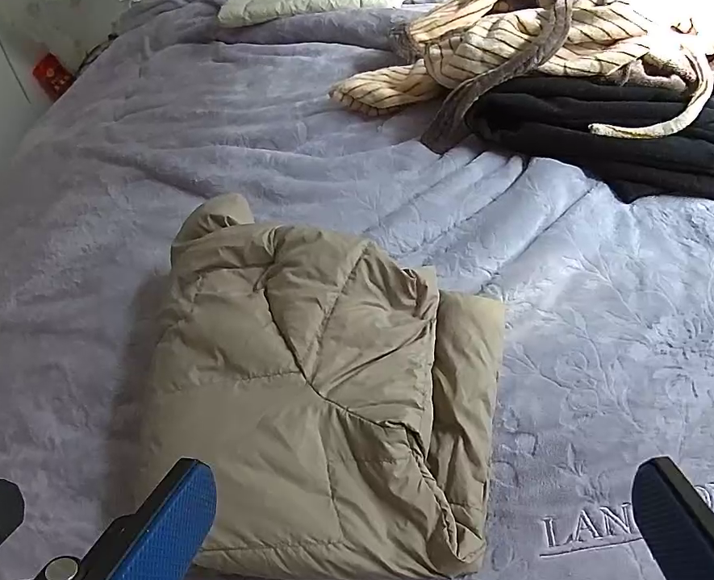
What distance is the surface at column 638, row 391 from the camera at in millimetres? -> About 372 mm
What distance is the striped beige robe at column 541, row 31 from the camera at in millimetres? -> About 525 mm
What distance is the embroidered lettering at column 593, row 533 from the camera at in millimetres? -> About 309 mm
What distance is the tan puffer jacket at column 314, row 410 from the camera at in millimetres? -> About 323 mm
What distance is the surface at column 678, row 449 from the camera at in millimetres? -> About 330 mm
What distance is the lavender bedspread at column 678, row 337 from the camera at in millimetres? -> About 396 mm
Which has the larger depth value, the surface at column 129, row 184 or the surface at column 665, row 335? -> The surface at column 129, row 184
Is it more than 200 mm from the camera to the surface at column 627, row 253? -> Yes
